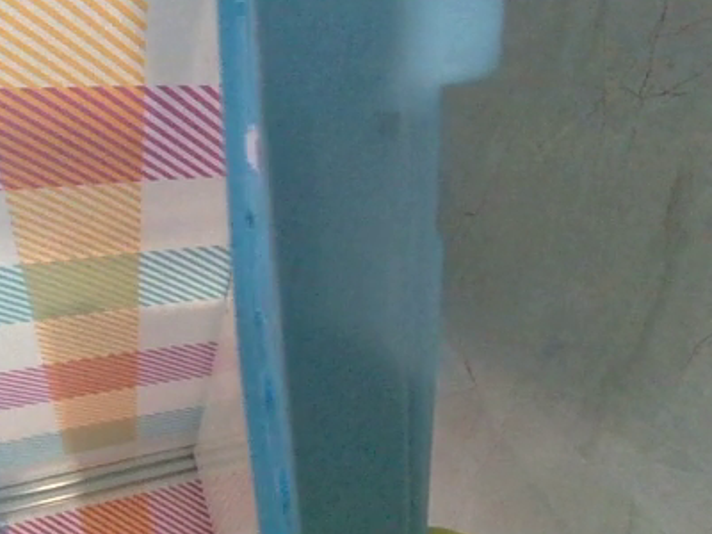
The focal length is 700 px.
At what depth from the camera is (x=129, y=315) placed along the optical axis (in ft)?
2.062

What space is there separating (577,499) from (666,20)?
14.2cm

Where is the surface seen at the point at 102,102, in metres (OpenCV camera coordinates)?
(-0.149, -0.096, 0.414)

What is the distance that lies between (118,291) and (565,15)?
477 millimetres

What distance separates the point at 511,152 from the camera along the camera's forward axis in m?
0.229

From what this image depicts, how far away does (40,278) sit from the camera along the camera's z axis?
21.26 inches

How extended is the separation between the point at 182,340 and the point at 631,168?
0.582 metres

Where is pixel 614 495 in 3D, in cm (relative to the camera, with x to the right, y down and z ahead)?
(7.7, 6.8, 20.4)

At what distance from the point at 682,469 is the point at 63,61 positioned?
356 millimetres

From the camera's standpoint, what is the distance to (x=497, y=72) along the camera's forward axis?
231 mm

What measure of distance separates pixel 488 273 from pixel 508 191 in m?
0.032

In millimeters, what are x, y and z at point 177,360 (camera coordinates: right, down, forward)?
(-189, 99, 733)

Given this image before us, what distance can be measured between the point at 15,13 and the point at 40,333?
0.334m

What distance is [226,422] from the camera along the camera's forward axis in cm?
72.2

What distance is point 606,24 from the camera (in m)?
0.186

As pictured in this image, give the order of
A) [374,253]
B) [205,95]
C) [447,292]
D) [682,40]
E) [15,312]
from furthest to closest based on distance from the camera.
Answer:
[15,312] > [205,95] > [447,292] > [682,40] > [374,253]

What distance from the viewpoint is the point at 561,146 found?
0.207 meters

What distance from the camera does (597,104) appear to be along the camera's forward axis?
193 mm

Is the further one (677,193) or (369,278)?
(677,193)

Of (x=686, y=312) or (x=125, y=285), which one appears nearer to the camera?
(x=686, y=312)

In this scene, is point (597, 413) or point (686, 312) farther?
point (597, 413)

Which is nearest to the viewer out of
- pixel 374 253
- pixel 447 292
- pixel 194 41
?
pixel 374 253

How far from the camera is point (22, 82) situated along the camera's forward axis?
15.14 inches
